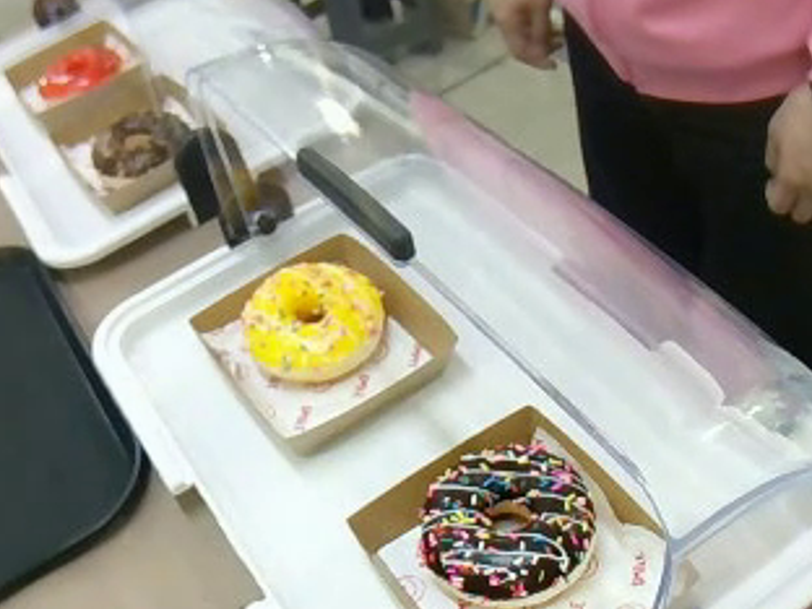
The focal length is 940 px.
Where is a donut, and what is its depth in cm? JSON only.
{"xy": [511, 511], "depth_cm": 48.4}
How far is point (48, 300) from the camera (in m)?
0.738
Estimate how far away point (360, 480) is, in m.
0.564
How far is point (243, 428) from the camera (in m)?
0.607
